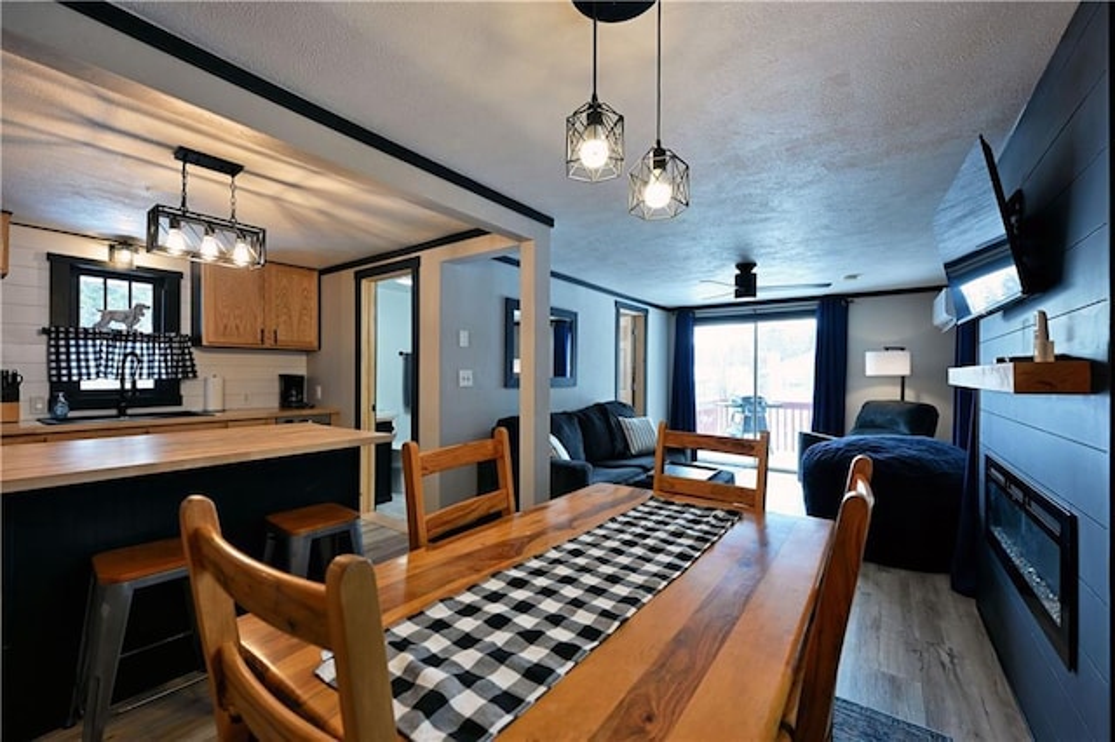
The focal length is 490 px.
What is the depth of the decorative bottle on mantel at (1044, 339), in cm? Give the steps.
Endpoints: (1043, 310), (1043, 361)
Real span ≈ 14.8 cm
Span in pixels = 361 - 310 = 51 px
Distance from the camera = focal length × real span / span in pixels = 490 × 14.8 / 51 = 142.2 cm
